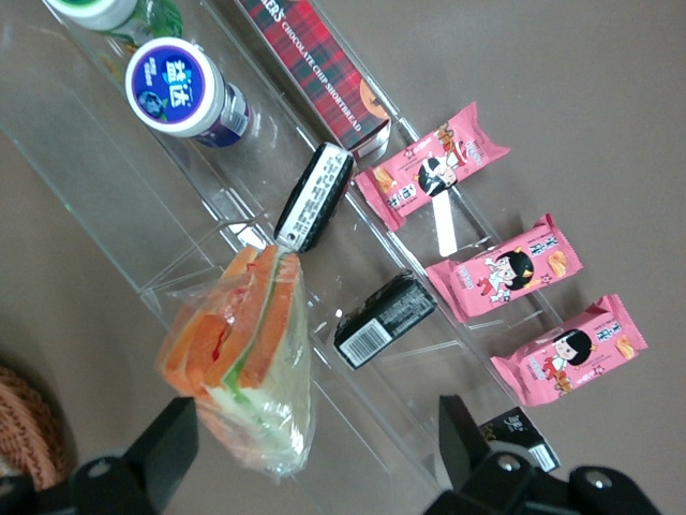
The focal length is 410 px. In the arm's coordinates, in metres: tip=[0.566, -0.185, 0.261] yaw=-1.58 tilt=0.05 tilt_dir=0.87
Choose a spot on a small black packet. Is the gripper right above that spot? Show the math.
Small black packet: at (385, 319)
Going straight down, the gripper lands at: (349, 284)
Error right in the image ~ 0.029 m
Error up in the image ~ -0.001 m
Image right, in the arm's axes = (cos(yaw), sin(yaw)) = (cos(-1.58), sin(-1.58)) = (-0.009, -1.000)
Image up, in the arm's axes = (-sin(yaw), cos(yaw)) = (1.000, -0.009)
Move = error right * image right + error up * image up = 0.029 * (-0.009, -1.000) + (-0.001) * (1.000, -0.009) = (-0.001, -0.029) m
Target = tip + move = (0.566, -0.185) + (-0.001, -0.029) = (0.565, -0.214) m
Distance to move = sqrt((-0.001)**2 + (-0.029)**2) = 0.029 m
Lined up (within 0.02 m)? 0.029 >= 0.02, so no
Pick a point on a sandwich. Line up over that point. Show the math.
Sandwich: at (243, 354)
Going straight down, the gripper lands at: (349, 284)
Error right in the image ~ -0.037 m
Error up in the image ~ 0.010 m (measured in the arm's xy plane; from this camera angle, the point appears below the landing spot)
Image right, in the arm's axes = (cos(yaw), sin(yaw)) = (cos(-1.58), sin(-1.58)) = (-0.009, -1.000)
Image up, in the arm's axes = (-sin(yaw), cos(yaw)) = (1.000, -0.009)
Move = error right * image right + error up * image up = -0.037 * (-0.009, -1.000) + 0.010 * (1.000, -0.009) = (0.010, 0.037) m
Target = tip + move = (0.566, -0.185) + (0.010, 0.037) = (0.576, -0.148) m
Distance to move = sqrt(0.010**2 + 0.037**2) = 0.038 m
Already lined up (within 0.02 m)? 0.038 >= 0.02, so no
